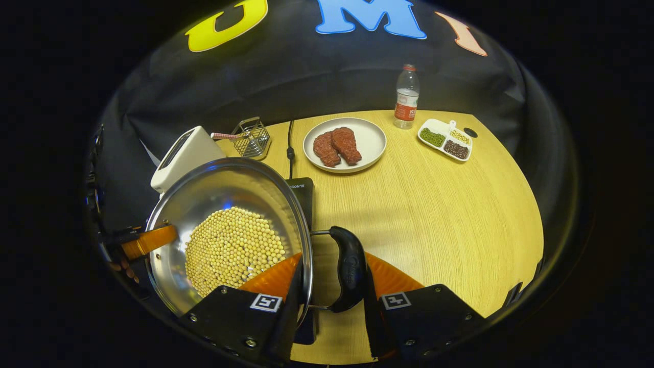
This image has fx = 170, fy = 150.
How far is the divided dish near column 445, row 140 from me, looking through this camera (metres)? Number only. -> 0.344
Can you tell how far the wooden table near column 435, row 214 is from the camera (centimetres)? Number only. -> 26.6
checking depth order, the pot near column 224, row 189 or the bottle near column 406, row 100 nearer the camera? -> pot
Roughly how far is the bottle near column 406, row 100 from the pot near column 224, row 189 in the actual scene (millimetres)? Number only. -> 464
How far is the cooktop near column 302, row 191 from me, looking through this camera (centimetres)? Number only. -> 28.7
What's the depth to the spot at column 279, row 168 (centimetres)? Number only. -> 40.4
